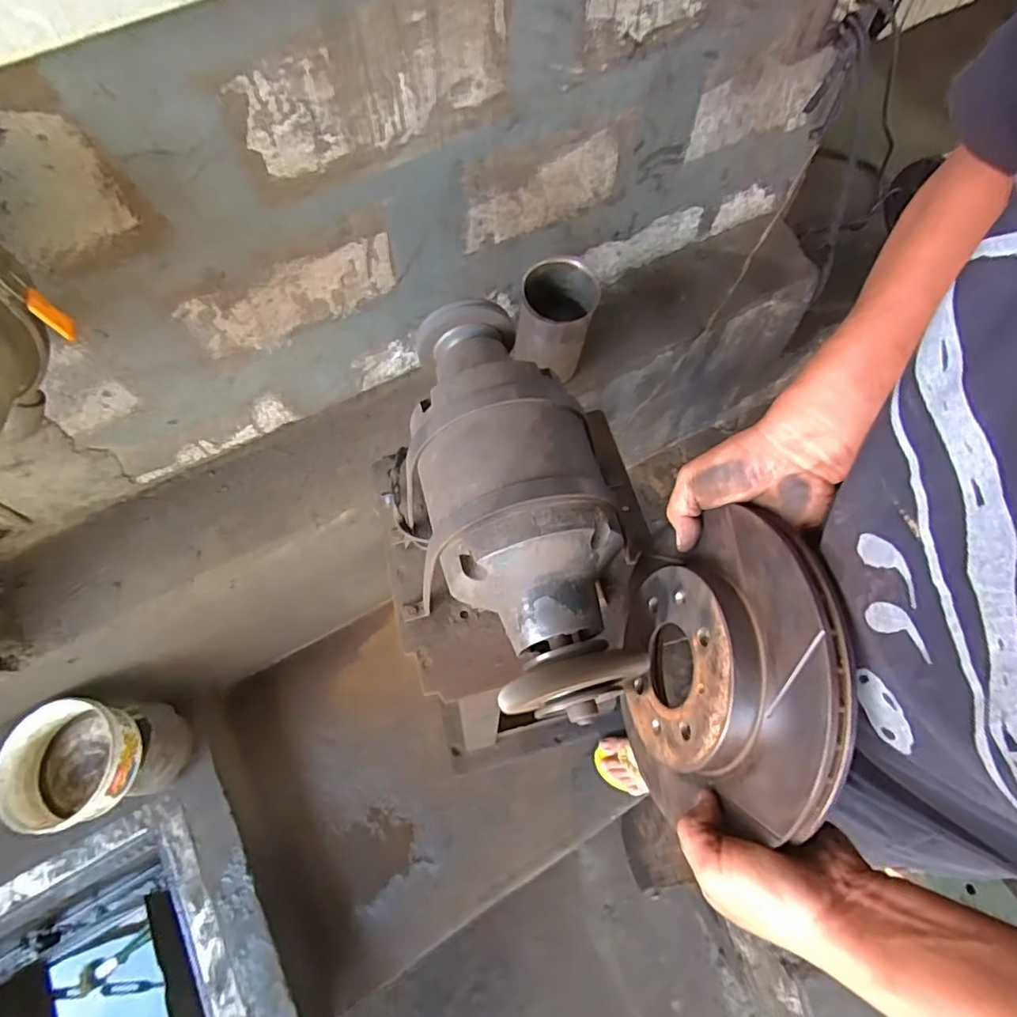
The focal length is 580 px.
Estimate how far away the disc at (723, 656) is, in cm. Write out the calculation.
Endpoints: (736, 504), (739, 835)
Actual size ≈ 24.6 cm
Size in pixels = √((739 - 736)² + (835 - 504)²) = 331 px
Depth = focal length · actual size / size in pixels = 580 · 24.6 / 331 = 43.1 cm
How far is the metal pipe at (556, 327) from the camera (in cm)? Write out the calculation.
Endpoints: (572, 258), (537, 366)
Actual size ≈ 19.0 cm
Size in pixels = √((572 - 537)² + (366 - 258)²) = 114 px
Depth = focal length · actual size / size in pixels = 580 · 19.0 / 114 = 96.7 cm
